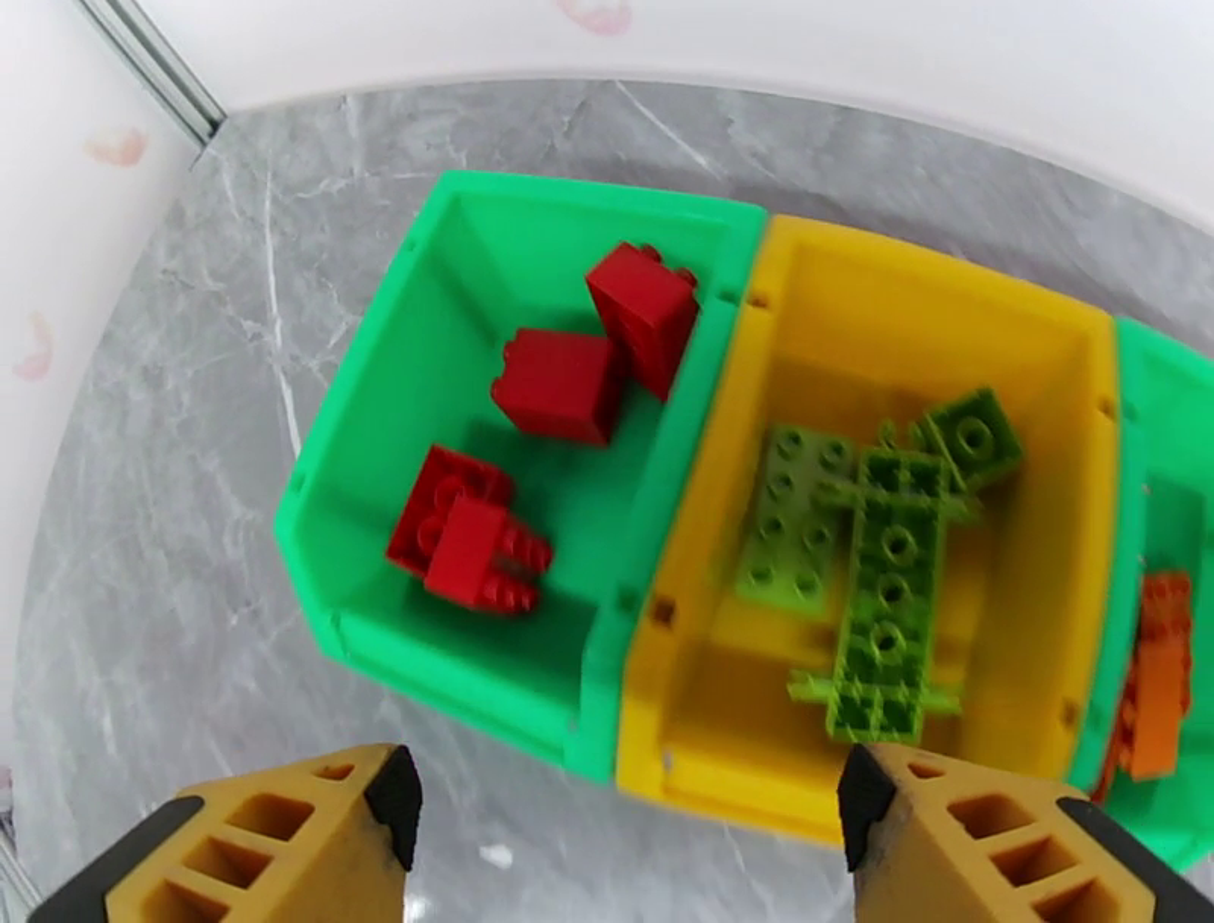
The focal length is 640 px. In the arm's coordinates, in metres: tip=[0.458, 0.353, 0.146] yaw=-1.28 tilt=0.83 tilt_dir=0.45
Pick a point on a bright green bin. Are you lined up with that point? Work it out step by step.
Bright green bin: at (456, 668)
Going straight down, the gripper lands at: (685, 735)
Offset right in the picture: about -0.071 m
Offset up in the picture: about 0.019 m
Picture right, in the arm's axes = (cos(yaw), sin(yaw)) = (cos(-1.28), sin(-1.28)) = (0.287, -0.958)
Picture up, in the arm's axes = (-sin(yaw), cos(yaw)) = (0.958, 0.287)
Move = offset right * picture right + offset up * picture up = -0.071 * (0.287, -0.958) + 0.019 * (0.958, 0.287) = (-0.002, 0.073) m
Target = tip + move = (0.458, 0.353) + (-0.002, 0.073) = (0.456, 0.426) m
Distance to move = sqrt((-0.002)^2 + 0.073^2) = 0.073 m
Lined up (within 0.02 m)? 0.073 >= 0.02, so no
